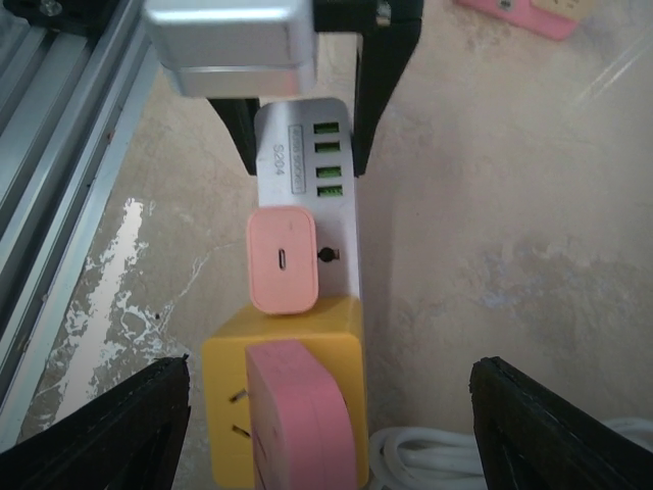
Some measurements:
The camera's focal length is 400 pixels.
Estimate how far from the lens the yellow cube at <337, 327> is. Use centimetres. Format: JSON {"answer_cm": 14.5}
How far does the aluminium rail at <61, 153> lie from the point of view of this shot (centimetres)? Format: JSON {"answer_cm": 27.5}
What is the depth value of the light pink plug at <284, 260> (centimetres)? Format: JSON {"answer_cm": 15.7}
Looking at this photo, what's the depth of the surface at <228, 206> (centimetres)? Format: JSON {"answer_cm": 27.6}
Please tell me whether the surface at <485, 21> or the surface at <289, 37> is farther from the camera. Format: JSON {"answer": "surface at <485, 21>"}
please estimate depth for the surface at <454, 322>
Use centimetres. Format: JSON {"answer_cm": 27.1}
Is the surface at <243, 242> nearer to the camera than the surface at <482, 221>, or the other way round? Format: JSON {"answer": "surface at <243, 242>"}
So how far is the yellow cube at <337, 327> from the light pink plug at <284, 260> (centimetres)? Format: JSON {"answer_cm": 3.3}
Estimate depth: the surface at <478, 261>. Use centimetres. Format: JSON {"answer_cm": 29.4}
